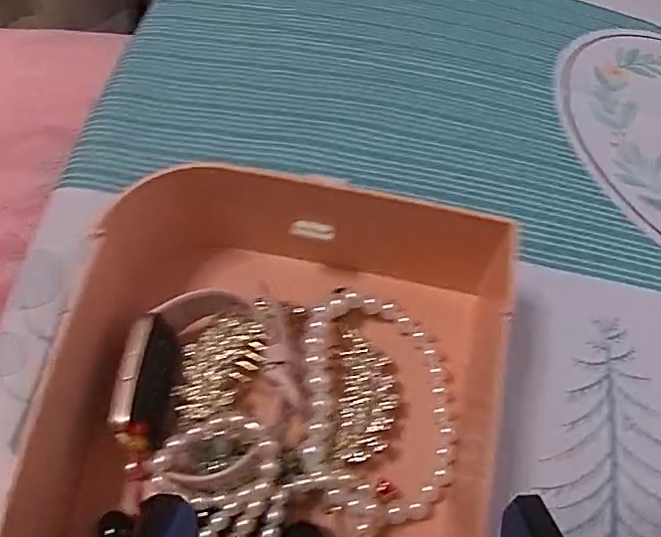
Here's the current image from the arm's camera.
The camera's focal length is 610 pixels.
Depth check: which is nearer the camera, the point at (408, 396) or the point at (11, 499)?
point at (11, 499)
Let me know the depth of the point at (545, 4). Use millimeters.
364
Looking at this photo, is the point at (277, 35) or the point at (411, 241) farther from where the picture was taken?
point at (277, 35)
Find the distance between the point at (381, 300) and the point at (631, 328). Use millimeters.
110
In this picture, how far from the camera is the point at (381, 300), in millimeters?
224
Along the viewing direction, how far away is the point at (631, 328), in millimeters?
236
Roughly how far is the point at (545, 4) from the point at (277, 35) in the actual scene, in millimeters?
182
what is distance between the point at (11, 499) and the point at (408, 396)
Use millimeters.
136
